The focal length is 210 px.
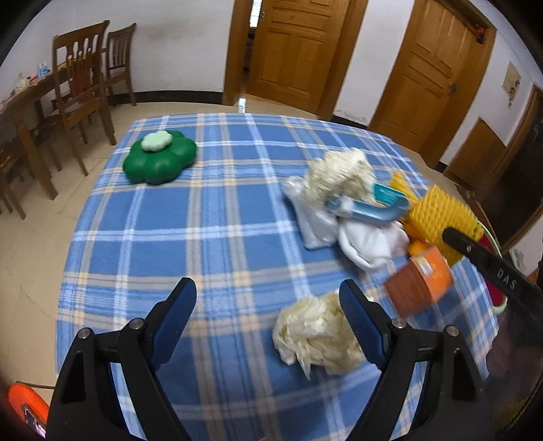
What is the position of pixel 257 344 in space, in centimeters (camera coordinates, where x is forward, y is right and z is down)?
(13.4, -0.9, 8.7)

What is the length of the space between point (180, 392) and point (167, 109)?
202.2cm

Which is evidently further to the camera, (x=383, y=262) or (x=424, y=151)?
(x=424, y=151)

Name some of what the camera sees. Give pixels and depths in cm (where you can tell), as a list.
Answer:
- orange carton (420,285): 13.3 cm
- clear crumpled wrapper (311,216)

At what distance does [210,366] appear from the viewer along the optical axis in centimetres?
11.8

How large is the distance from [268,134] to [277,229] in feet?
0.606

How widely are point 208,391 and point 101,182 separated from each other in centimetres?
25.8

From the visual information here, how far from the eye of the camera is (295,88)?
1.685m

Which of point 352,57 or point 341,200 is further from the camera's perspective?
point 352,57

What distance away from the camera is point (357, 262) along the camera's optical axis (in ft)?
0.536

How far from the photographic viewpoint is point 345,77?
130.0 cm

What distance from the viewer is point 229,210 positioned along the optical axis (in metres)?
0.204

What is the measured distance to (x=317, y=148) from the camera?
0.308 m

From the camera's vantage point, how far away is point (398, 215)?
5.99 inches

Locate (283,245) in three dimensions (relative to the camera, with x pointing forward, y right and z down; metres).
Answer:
(0.189, 0.013, 0.019)

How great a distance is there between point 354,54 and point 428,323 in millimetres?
1794

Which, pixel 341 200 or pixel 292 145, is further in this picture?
pixel 292 145

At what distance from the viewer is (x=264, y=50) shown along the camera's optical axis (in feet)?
4.866
